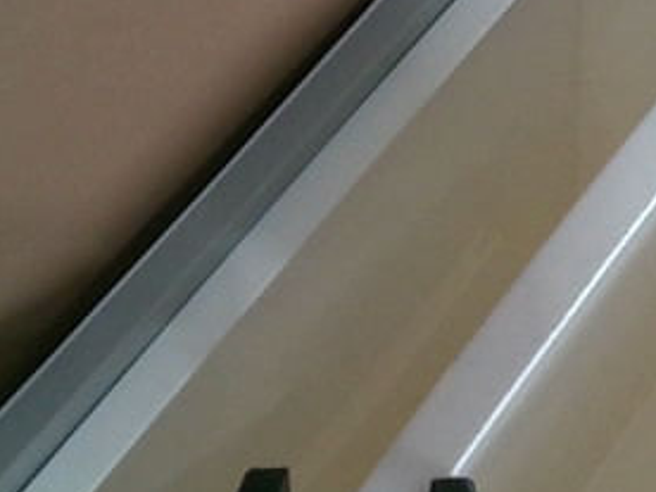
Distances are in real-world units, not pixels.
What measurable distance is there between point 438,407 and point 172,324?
6.5 cm

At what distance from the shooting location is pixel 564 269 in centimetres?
17.4

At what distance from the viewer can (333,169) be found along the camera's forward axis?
21.1 centimetres

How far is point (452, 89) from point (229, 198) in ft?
0.196

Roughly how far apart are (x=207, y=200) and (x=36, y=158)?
44 mm

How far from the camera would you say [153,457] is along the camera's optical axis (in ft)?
0.682

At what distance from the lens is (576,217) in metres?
0.179

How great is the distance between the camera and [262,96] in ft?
0.704

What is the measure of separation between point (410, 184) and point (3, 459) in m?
0.108

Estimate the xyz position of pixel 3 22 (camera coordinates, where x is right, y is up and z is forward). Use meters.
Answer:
(-0.051, 0.036, 0.150)

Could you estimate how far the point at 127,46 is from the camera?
0.173 meters

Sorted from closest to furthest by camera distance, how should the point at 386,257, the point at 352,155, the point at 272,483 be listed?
1. the point at 272,483
2. the point at 352,155
3. the point at 386,257

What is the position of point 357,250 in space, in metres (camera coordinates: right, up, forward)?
(0.008, -0.001, 0.226)

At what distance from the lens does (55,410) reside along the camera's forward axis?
20.0cm

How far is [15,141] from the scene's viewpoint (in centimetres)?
16.7

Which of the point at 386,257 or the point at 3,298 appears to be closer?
the point at 3,298

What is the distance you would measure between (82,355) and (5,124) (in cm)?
5.8

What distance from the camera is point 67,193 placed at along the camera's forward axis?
186mm

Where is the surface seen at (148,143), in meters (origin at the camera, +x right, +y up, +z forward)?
(-0.037, 0.021, 0.194)

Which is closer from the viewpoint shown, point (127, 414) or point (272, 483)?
point (272, 483)

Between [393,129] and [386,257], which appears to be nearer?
[393,129]

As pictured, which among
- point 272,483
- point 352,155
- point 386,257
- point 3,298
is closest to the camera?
point 272,483

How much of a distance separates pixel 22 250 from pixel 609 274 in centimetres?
11.4
